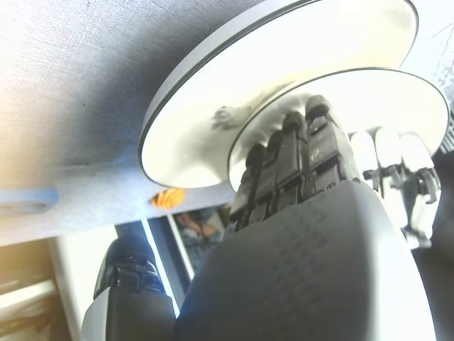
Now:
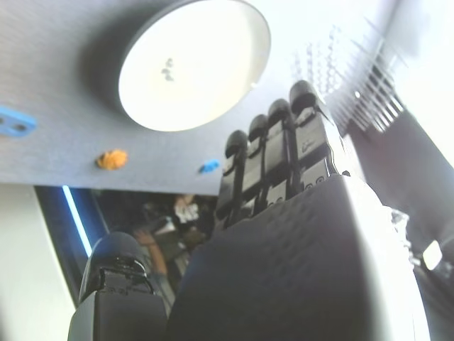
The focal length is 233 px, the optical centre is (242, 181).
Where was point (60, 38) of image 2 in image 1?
[38, 99]
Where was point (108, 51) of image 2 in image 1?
[130, 97]
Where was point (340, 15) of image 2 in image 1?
out of view
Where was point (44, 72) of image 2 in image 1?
[39, 146]
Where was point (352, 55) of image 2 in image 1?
out of view
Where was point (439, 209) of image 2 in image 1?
out of view
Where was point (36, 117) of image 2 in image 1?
[57, 188]
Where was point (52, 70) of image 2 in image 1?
[49, 141]
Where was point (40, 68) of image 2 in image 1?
[29, 143]
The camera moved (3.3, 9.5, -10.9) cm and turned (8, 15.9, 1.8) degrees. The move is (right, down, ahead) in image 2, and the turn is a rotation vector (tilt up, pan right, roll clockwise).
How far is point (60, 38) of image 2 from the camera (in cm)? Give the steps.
In image 1: (38, 99)
Lens distortion: small
With the camera's turn undone = (38, 99) rotated by (-8, -15.9, -1.8) degrees = (-105, 121)
Disparity in x = -105 - 60 = -165 px
Pixels from centre = -105 - 242 = -347 px
Depth = (focal length × move right - pixels from centre × move ahead) / disparity = (233 × 3.3 - (-347) × (-10.9)) / (-165) = (768.9 - 3782.3) / (-165) = -3013.4 / (-165) = 18.3 cm
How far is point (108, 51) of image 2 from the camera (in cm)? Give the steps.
In image 1: (130, 97)
Lens distortion: small
With the camera's turn undone = (130, 97) rotated by (-8, -15.9, -1.8) degrees = (40, 125)
Disparity in y = 125 - 51 = 74 px
Pixels from centre = 125 - 181 = -56 px
Depth = (focal length × move down - pixels from centre × move ahead) / disparity = (233 × 9.5 - (-56) × (-10.9)) / 74 = (2213.5 - 610.4) / 74 = 1603.1 / 74 = 21.7 cm
